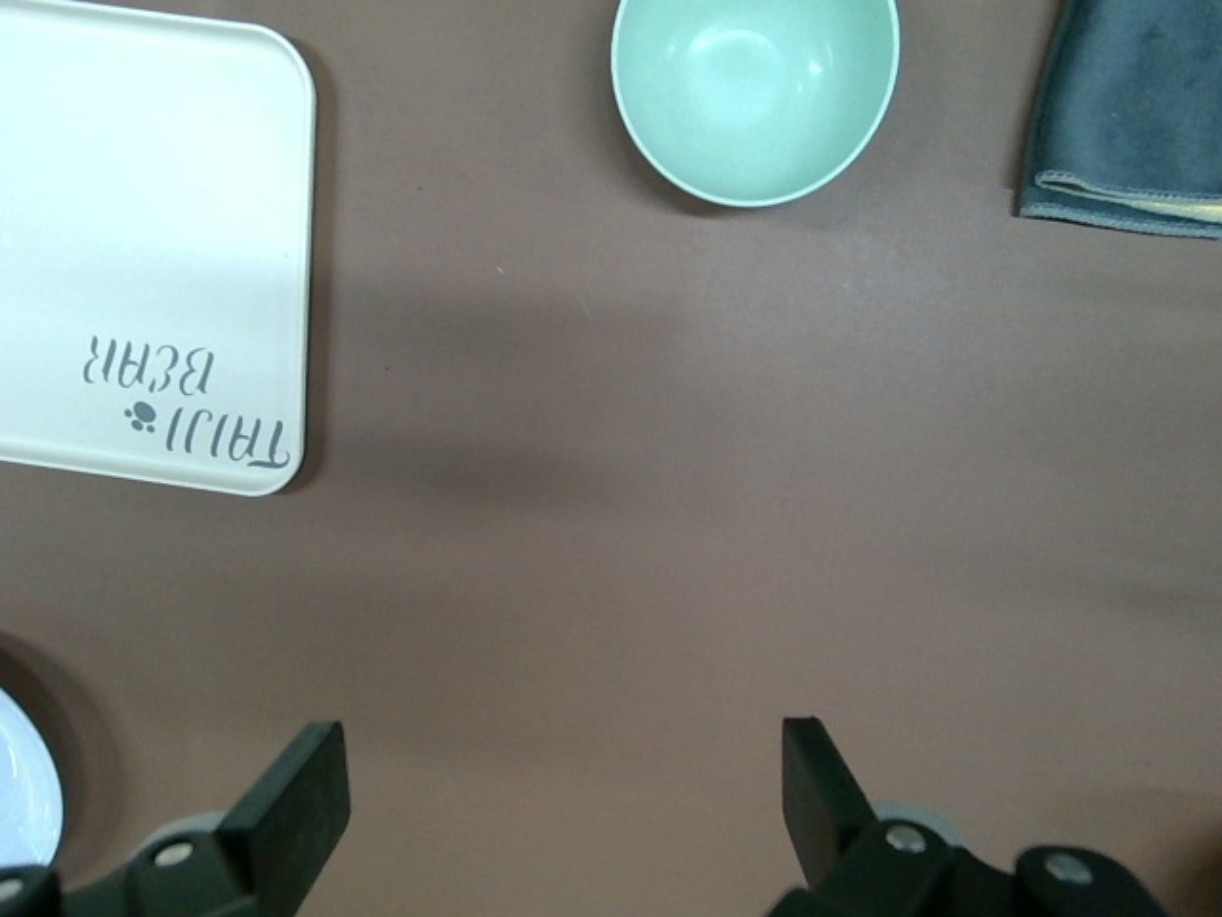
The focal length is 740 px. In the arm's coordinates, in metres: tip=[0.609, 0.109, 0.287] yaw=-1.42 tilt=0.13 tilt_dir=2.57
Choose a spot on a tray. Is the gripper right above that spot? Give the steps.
Tray: at (159, 128)
Where the gripper would land: (635, 457)
Error right in the image: about -0.270 m
Error up in the image: about 0.194 m
Image right, in the arm's axes = (cos(yaw), sin(yaw)) = (cos(-1.42), sin(-1.42)) = (0.150, -0.989)
Image up, in the arm's axes = (-sin(yaw), cos(yaw)) = (0.989, 0.150)
Move = error right * image right + error up * image up = -0.270 * (0.150, -0.989) + 0.194 * (0.989, 0.150) = (0.151, 0.296) m
Goal = tip + move = (0.609, 0.109) + (0.151, 0.296) = (0.760, 0.405) m
Distance to move = sqrt(0.151^2 + 0.296^2) = 0.332 m
Lined up (within 0.02 m)? 0.332 >= 0.02, so no
